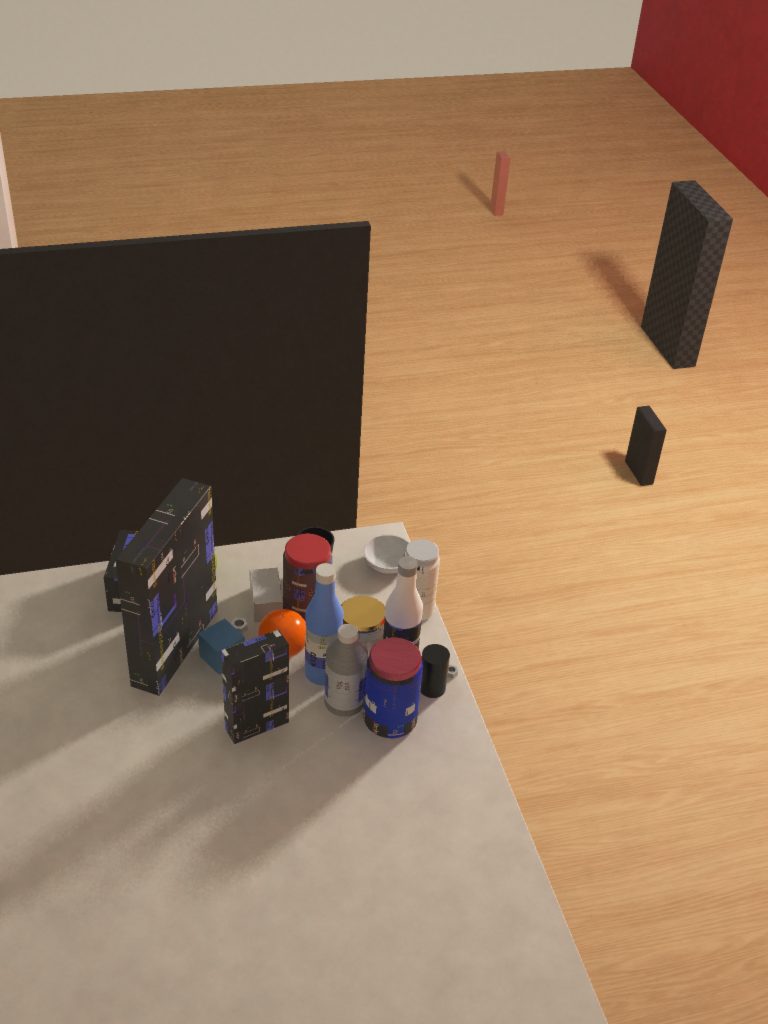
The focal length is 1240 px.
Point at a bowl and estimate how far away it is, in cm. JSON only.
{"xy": [385, 552], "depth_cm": 227.8}
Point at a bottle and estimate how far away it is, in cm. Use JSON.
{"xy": [345, 673], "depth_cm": 191.8}
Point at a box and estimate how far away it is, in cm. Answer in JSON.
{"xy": [168, 585], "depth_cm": 191.0}
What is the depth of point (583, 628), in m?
3.421
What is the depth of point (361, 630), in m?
2.087
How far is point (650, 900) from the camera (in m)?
2.780
